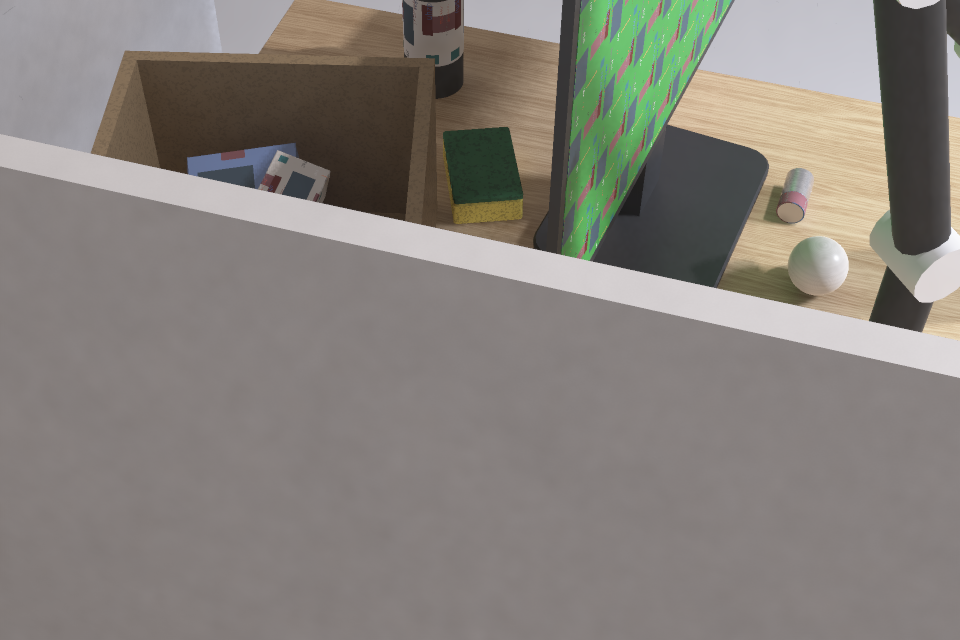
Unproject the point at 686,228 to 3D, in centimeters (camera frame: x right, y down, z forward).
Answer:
(18.7, -8.3, 122.8)

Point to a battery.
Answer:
[795, 195]

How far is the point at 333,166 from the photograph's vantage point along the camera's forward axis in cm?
120.8

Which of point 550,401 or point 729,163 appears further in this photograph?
point 729,163

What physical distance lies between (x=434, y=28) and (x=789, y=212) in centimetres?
38.0

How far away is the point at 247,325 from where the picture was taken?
642 mm

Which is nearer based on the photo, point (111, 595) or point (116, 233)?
point (116, 233)

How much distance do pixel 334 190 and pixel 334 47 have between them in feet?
0.84

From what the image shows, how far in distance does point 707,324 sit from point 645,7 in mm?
461

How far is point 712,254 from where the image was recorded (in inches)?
47.48

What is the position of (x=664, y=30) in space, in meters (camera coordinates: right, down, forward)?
(0.142, -0.222, 1.038)

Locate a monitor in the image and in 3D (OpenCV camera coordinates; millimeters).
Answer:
[617,133], at (101, -137, 997)

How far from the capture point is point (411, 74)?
113.0 centimetres

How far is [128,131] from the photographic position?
43.61 inches

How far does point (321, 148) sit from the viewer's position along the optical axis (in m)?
1.19

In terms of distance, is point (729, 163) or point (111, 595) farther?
point (729, 163)

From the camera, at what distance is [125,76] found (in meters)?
1.11

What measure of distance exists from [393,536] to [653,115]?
1.631ft

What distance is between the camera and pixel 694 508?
643 millimetres
